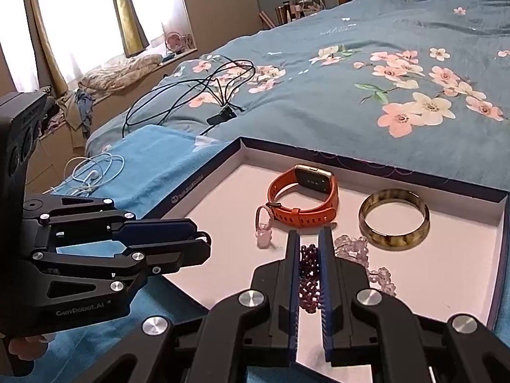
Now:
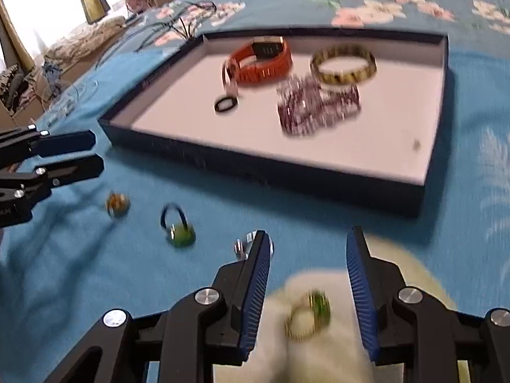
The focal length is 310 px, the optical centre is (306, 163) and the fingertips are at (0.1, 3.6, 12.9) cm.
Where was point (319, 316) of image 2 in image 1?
out of view
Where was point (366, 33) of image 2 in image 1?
[421, 178]
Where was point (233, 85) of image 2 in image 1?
[272, 231]
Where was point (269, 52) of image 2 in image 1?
[314, 183]
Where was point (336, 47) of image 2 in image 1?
[388, 190]
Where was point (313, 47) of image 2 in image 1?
[362, 182]
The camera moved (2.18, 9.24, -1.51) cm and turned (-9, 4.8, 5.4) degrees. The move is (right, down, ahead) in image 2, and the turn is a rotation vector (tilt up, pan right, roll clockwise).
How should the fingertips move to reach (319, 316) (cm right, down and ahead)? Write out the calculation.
Match in image 1: out of view, so can't triangulate
Depth by eye ≈ 13.4 cm
Right of the camera ≈ 0.6 cm
Down from the camera ≈ 7.3 cm
From the fingertips = (right, down, depth) − fingertips = (0.6, 7.3, 13.4) − (0.1, 3.6, 12.9) = (0.5, 3.7, 0.5) cm
Between the fingers? no
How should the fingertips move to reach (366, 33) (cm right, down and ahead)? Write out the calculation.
Match in image 1: (421, 178)
Lens distortion: too large to triangulate
Depth by eye ≈ 28.4 cm
Right of the camera ≈ 5.9 cm
Down from the camera ≈ -12.8 cm
From the fingertips = (right, down, depth) − fingertips = (5.9, -12.8, 28.4) − (0.1, 3.6, 12.9) = (5.8, -16.4, 15.5) cm
Between the fingers? no
